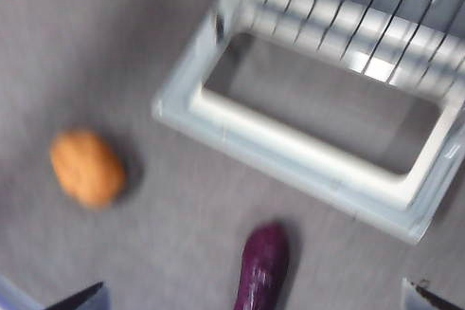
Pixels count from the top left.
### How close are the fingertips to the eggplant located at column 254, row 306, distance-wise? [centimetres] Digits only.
27

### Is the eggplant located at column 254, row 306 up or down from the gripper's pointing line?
down

